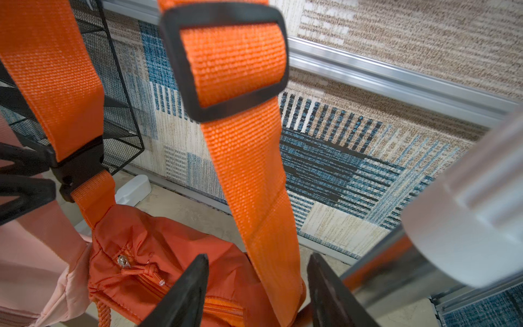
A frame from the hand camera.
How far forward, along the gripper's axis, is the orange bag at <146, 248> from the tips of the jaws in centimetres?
10.4 cm
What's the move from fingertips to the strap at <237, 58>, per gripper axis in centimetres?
Left by 0.7 cm, up by 8.9 cm, forward by 0.1 cm
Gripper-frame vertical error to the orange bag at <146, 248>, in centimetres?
Down by 11.3 cm
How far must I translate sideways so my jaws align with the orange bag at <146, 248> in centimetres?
Left by 14.8 cm
